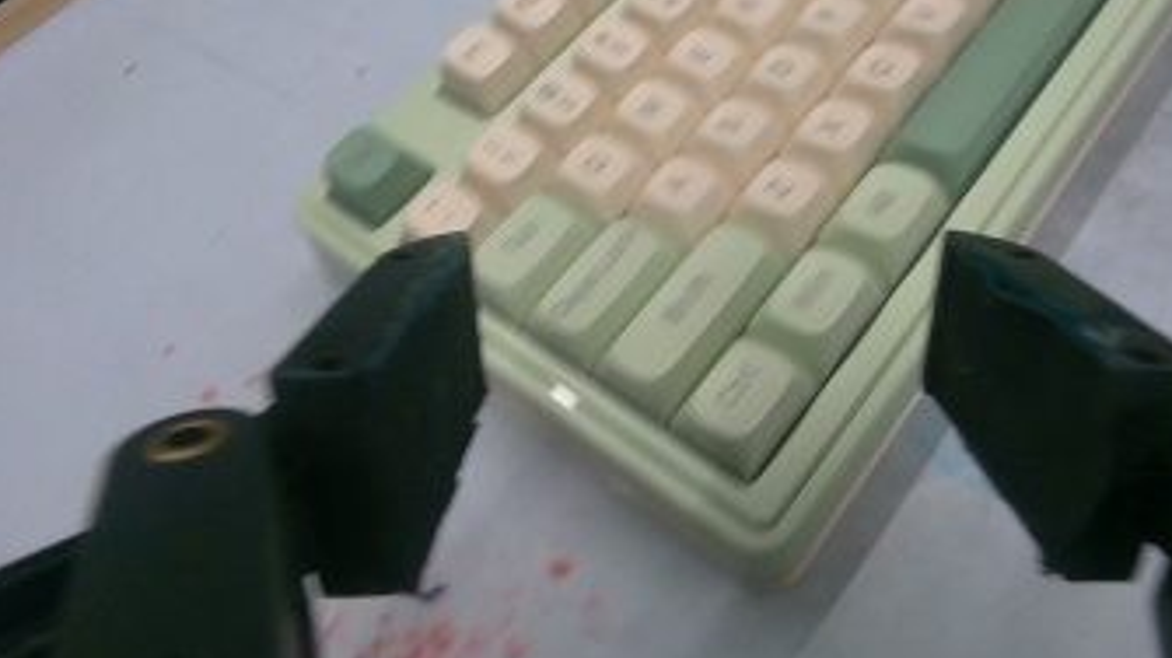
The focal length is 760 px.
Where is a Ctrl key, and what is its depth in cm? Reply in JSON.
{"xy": [753, 393], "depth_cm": 13.1}
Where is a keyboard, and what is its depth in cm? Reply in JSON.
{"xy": [760, 96], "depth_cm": 16.6}
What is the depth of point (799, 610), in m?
0.139
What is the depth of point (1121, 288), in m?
0.157
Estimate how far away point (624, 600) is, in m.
0.147
